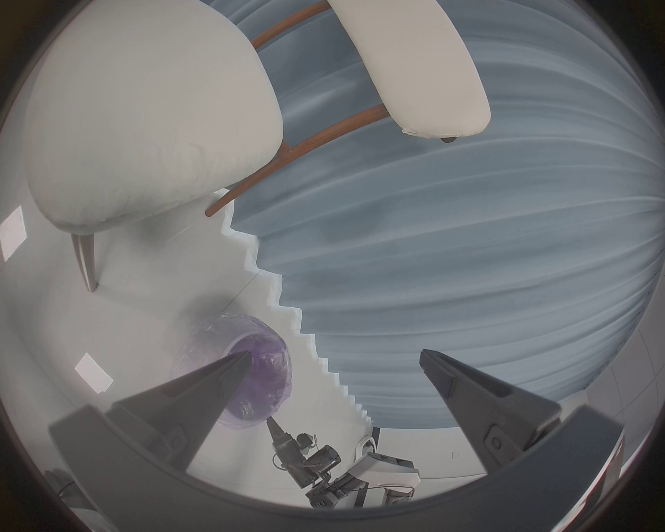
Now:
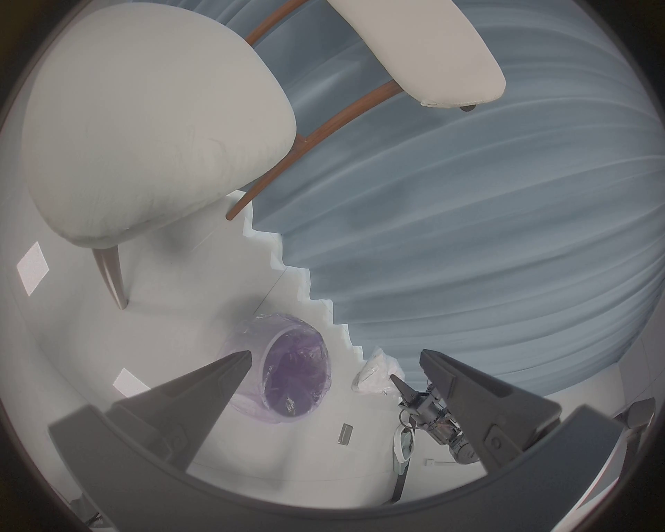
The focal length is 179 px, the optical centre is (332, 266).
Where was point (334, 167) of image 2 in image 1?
[316, 179]
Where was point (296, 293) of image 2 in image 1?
[266, 298]
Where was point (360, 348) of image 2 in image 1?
[325, 360]
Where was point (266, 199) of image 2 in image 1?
[247, 201]
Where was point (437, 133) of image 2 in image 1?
[419, 160]
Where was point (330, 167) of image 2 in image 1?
[313, 178]
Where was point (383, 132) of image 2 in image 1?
[368, 152]
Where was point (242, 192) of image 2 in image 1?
[226, 190]
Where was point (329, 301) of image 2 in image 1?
[299, 310]
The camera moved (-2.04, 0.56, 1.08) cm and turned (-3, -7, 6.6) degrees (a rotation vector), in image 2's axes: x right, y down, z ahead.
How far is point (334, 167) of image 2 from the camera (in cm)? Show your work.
Same point in image 1: (316, 179)
Lens distortion: too large to triangulate
Estimated depth ≈ 43.0 cm
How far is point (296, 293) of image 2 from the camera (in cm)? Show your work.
Same point in image 1: (266, 298)
Lens distortion: small
With the camera's turn undone = (266, 298) rotated by (3, 7, -6.6) degrees = (294, 293)
Parallax in x = 294 − 296 = -2 px, too small to triangulate
Estimated depth ≈ 75.9 cm
